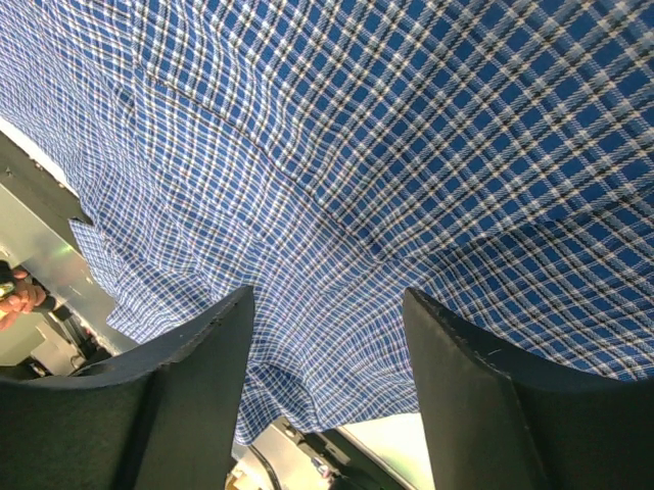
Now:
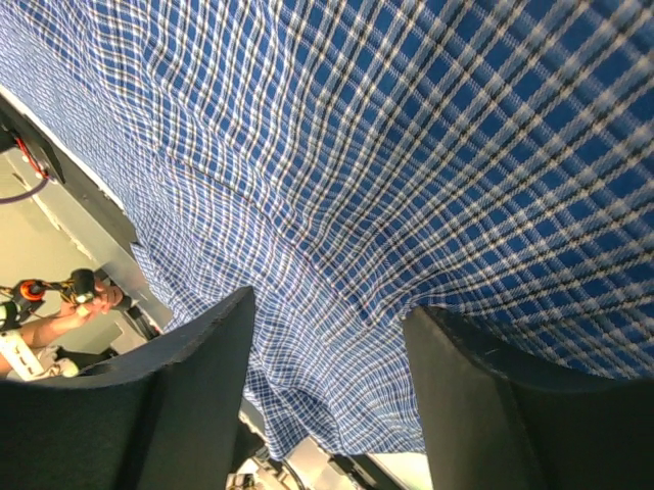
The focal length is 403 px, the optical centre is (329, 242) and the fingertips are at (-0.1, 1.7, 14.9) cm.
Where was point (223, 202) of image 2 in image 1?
[208, 136]
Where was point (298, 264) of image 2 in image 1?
[297, 202]
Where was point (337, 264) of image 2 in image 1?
[345, 197]
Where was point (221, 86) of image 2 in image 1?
out of view
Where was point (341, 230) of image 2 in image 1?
[352, 156]
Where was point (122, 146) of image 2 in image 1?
[69, 92]
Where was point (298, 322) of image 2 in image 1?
[279, 281]
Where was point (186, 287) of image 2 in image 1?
[143, 259]
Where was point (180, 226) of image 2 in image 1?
[139, 186]
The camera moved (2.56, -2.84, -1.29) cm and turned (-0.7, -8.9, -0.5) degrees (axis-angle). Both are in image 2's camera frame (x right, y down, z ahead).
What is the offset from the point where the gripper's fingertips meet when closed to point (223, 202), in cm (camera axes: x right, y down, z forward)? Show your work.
In image 1: (208, 136)
Lens distortion: small
Corrected for the turn = (208, 136) rotated by (0.7, 8.9, 0.5) degrees = (274, 134)
Disparity in y = 134 − 202 = -68 px
Pixels from centre = 134 − 242 = -108 px
Depth = (focal length × move down − pixels from centre × move ahead) ÷ disparity = (403 × (-2.84) − (-108) × (-1.29)) ÷ (-68) = (-1144.52 − 139.32) ÷ (-68) = -1283.84 ÷ (-68) = 18.9 cm
Right of the camera = (x − centre x) × depth ÷ focal length = (223 − 329) × 18.9 ÷ 403 = -5.0 cm
Down from the camera = (y − centre y) × depth ÷ focal length = (202 − 242) × 18.9 ÷ 403 = -1.9 cm
Offset = (right, down, depth) − fingertips = (-5.0, -1.9, 18.9) − (-0.1, 1.7, 14.9) = (-4.9, -3.6, 4.0) cm
Between the fingers? no
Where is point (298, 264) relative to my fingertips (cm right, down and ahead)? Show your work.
In image 1: (297, 202)
Lens distortion: small
Corrected for the turn = (297, 202) rotated by (0.7, 8.9, 0.5) degrees = (360, 197)
Disparity in y = 197 − 264 = -67 px
Pixels from centre = 197 − 242 = -45 px
Depth = (focal length × move down − pixels from centre × move ahead) ÷ disparity = (403 × (-2.84) − (-45) × (-1.29)) ÷ (-67) = (-1144.52 − 58.05) ÷ (-67) = -1202.57 ÷ (-67) = 17.9 cm
Right of the camera = (x − centre x) × depth ÷ focal length = (298 − 329) × 17.9 ÷ 403 = -1.4 cm
Down from the camera = (y − centre y) × depth ÷ focal length = (264 − 242) × 17.9 ÷ 403 = 1.0 cm
Offset = (right, down, depth) − fingertips = (-1.4, 1.0, 17.9) − (-0.1, 1.7, 14.9) = (-1.3, -0.7, 3.0) cm
Between the fingers? no
